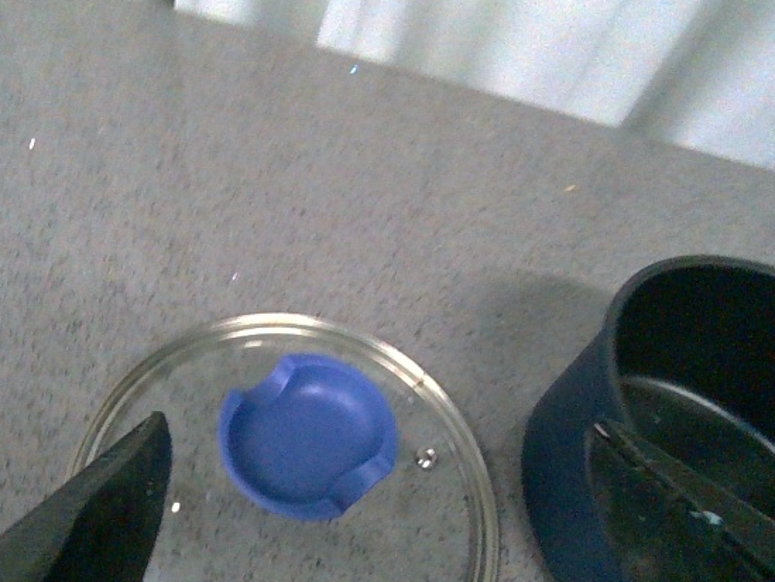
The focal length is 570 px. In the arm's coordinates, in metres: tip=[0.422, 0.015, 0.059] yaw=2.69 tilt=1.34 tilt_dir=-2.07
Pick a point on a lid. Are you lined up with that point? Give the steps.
Lid: at (297, 537)
Where the gripper would land if it went straight down: below the image
Gap right in the image ≈ 0.010 m
Gap up in the image ≈ 0.038 m
Image right, in the arm's axes = (cos(yaw), sin(yaw)) = (cos(2.69), sin(2.69)) = (-0.900, 0.436)
Image up, in the arm's axes = (-sin(yaw), cos(yaw)) = (-0.436, -0.900)
Move = gap right * image right + gap up * image up = 0.010 * (-0.900, 0.436) + 0.038 * (-0.436, -0.900) = (-0.026, -0.030) m
Target = tip + move = (0.422, 0.015) + (-0.026, -0.030) = (0.396, -0.015) m
Distance to move = sqrt((-0.026)^2 + (-0.030)^2) = 0.040 m
Lined up (within 0.02 m)? 0.040 >= 0.02, so no
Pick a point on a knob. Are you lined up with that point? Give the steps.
Knob: at (311, 434)
Where the gripper would land if it went straight down: below the image
Gap right in the image ≈ 0.004 m
Gap up in the image ≈ 0.051 m
Image right, in the arm's axes = (cos(yaw), sin(yaw)) = (cos(2.69), sin(2.69)) = (-0.900, 0.436)
Image up, in the arm's axes = (-sin(yaw), cos(yaw)) = (-0.436, -0.900)
Move = gap right * image right + gap up * image up = 0.004 * (-0.900, 0.436) + 0.051 * (-0.436, -0.900) = (-0.026, -0.044) m
Target = tip + move = (0.422, 0.015) + (-0.026, -0.044) = (0.396, -0.029) m
Distance to move = sqrt((-0.026)^2 + (-0.044)^2) = 0.051 m
Lined up (within 0.02 m)? 0.051 >= 0.02, so no
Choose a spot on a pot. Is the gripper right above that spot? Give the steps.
Pot: at (669, 438)
Where the gripper would land if it went straight down: below the image
Gap right in the image ≈ 0.194 m
Gap up in the image ≈ 0.102 m
Image right, in the arm's axes = (cos(yaw), sin(yaw)) = (cos(2.69), sin(2.69)) = (-0.900, 0.436)
Image up, in the arm's axes = (-sin(yaw), cos(yaw)) = (-0.436, -0.900)
Move = gap right * image right + gap up * image up = 0.194 * (-0.900, 0.436) + 0.102 * (-0.436, -0.900) = (-0.219, -0.007) m
Target = tip + move = (0.422, 0.015) + (-0.219, -0.007) = (0.203, 0.008) m
Distance to move = sqrt((-0.219)^2 + (-0.007)^2) = 0.219 m
Lined up (within 0.02 m)? 0.219 >= 0.02, so no
